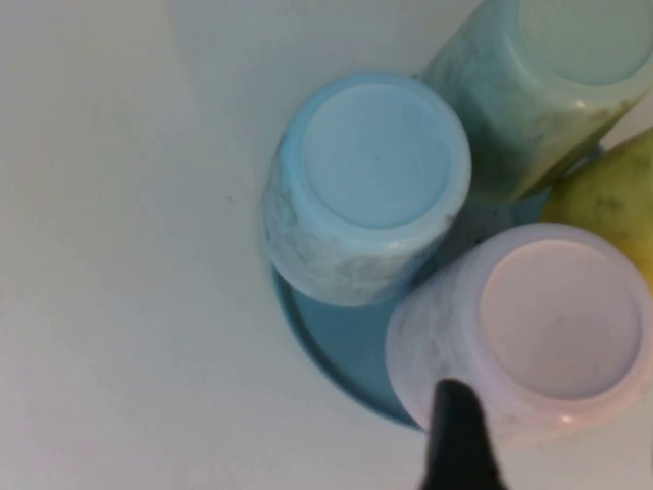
By my estimate, the spot at pixel x=135, y=80 is 34.4 cm from the camera.
Along the camera's viewing axis, the spot at pixel x=510, y=457 is 30.9 cm out.
In this photo, of the spot at pixel x=345, y=294 and the spot at pixel x=508, y=418, the one closer to the camera is the spot at pixel x=508, y=418.
